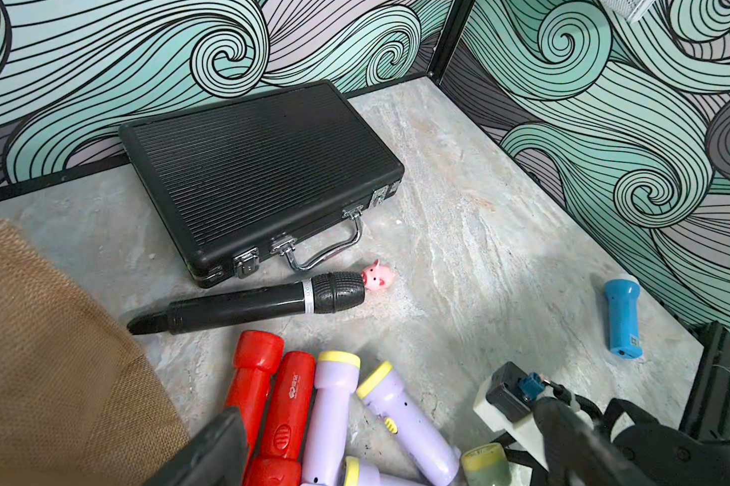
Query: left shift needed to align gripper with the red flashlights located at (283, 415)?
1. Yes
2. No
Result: 1.
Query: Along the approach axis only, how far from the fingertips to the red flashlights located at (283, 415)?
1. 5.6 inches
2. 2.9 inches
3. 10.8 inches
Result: 1.
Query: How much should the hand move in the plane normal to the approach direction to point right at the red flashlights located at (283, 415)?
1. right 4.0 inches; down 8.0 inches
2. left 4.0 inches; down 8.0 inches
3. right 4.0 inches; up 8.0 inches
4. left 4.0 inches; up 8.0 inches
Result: 2.
